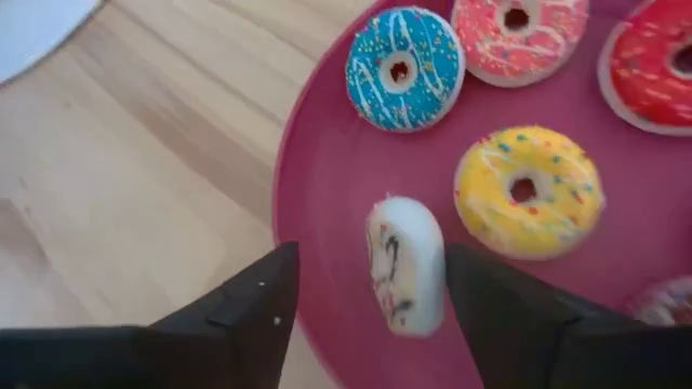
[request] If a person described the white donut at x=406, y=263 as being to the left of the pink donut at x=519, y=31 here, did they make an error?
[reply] no
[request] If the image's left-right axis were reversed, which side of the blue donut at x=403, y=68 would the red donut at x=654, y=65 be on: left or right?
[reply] left
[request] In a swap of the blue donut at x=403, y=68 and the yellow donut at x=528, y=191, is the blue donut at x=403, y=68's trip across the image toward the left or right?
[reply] right
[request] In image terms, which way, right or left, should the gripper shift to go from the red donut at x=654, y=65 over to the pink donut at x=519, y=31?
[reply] left
